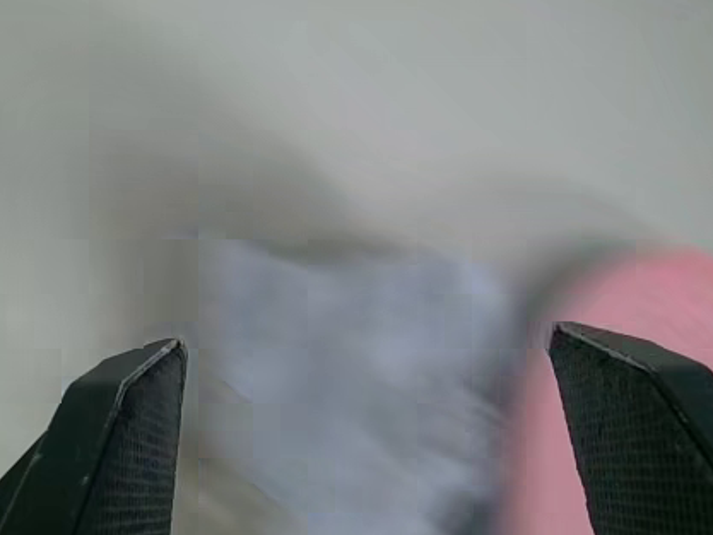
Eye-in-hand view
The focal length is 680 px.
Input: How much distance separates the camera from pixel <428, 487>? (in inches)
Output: Maybe 6.0 in.
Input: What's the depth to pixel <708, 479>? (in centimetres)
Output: Approximately 6.6 cm.
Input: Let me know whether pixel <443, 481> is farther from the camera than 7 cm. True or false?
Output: True.
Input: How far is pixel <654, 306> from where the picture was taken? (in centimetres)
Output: 24.4 cm.
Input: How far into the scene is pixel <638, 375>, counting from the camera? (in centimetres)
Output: That's 7.9 cm.
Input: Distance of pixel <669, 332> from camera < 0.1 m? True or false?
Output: False.
